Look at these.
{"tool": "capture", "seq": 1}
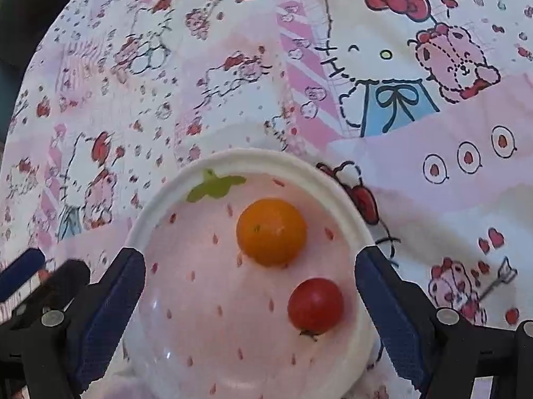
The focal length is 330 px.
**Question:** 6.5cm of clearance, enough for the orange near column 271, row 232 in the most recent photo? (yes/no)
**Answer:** Yes.

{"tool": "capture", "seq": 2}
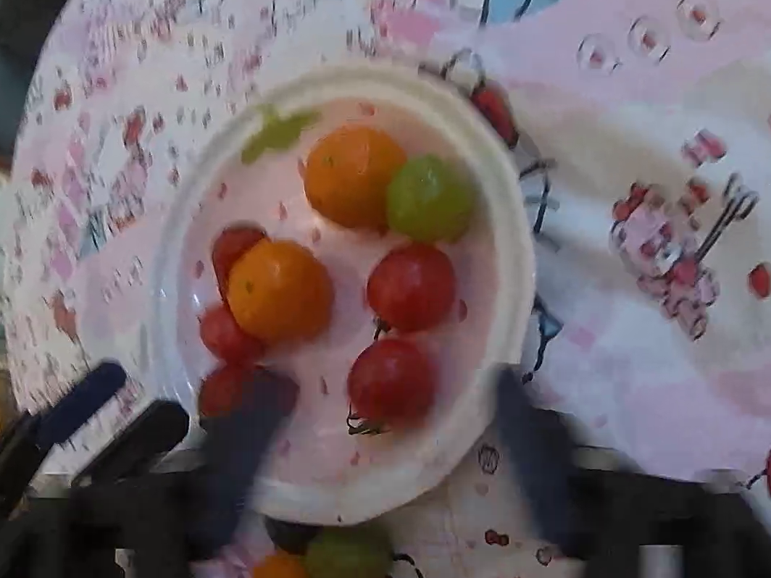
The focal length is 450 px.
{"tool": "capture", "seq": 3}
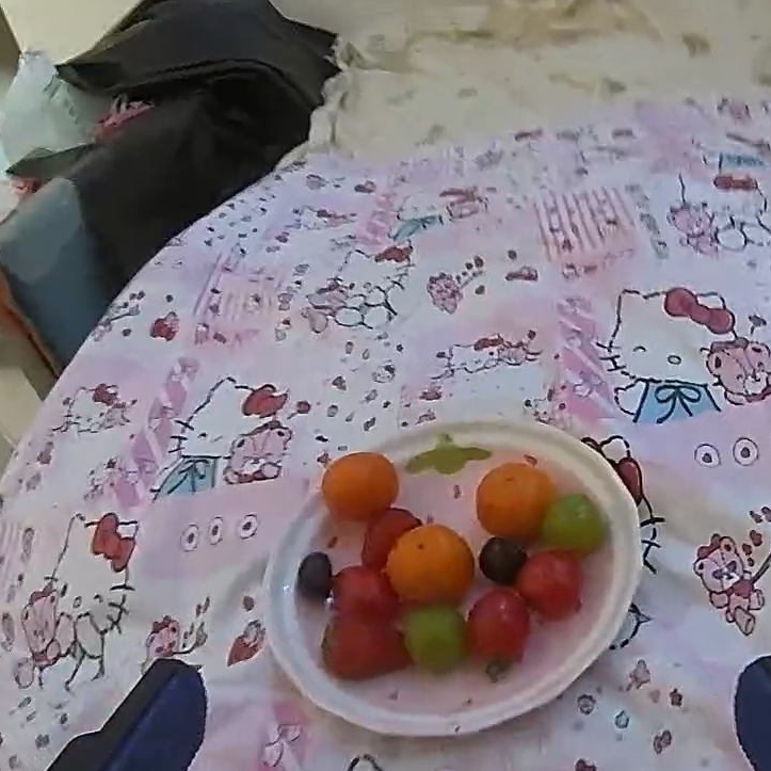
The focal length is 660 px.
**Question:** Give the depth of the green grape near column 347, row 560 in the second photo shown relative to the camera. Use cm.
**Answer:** About 14.3cm.

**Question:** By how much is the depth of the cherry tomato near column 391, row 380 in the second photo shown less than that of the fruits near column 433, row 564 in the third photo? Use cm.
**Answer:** 17.3cm.

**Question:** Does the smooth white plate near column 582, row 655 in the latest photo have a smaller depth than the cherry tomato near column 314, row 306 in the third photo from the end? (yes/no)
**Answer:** No.

